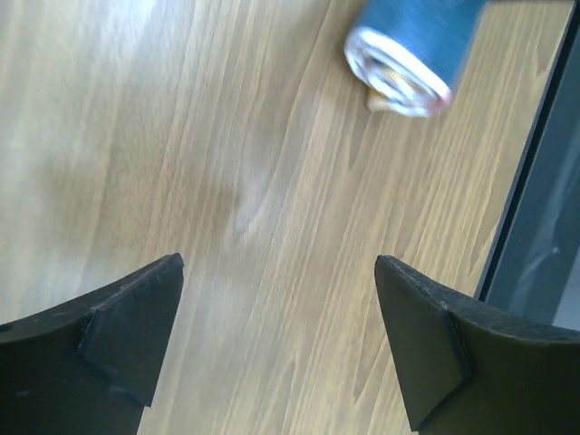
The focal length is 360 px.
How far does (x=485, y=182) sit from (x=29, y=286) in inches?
13.51

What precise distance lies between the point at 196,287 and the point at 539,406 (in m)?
0.197

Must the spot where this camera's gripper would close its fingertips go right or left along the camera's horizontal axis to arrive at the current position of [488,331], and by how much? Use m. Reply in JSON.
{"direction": "right", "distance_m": 0.044}

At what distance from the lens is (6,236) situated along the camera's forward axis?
176mm

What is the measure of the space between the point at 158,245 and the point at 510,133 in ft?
1.015

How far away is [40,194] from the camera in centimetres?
17.9

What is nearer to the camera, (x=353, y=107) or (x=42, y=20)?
(x=42, y=20)

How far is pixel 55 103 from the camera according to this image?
0.571ft

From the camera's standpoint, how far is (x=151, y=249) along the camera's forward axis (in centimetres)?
20.7

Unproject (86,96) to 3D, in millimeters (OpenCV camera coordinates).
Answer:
(-105, -64, 179)

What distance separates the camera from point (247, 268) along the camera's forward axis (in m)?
0.235

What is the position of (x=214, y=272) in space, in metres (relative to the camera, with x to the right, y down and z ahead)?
(-0.050, 0.032, 0.226)

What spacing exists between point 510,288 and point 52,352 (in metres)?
0.402

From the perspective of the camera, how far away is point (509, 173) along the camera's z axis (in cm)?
32.6

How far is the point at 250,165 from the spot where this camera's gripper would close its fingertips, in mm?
91

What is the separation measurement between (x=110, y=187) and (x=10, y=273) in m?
0.065

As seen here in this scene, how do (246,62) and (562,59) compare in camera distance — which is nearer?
(246,62)

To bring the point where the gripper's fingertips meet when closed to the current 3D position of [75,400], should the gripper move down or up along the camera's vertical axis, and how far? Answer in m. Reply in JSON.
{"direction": "down", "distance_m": 0.021}

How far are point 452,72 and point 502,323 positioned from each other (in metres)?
0.169

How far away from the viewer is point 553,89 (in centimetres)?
32.8

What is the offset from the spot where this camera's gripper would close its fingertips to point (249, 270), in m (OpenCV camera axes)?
(-0.023, 0.016, 0.086)

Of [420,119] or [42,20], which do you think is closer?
[42,20]

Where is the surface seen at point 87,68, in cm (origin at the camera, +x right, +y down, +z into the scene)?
(-10.3, -7.8, 17.7)

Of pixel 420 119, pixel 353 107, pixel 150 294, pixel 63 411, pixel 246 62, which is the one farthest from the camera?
pixel 420 119

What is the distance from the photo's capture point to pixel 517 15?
0.290 metres

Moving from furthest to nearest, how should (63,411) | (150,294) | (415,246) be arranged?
(415,246)
(150,294)
(63,411)

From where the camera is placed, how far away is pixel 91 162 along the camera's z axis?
0.608 ft
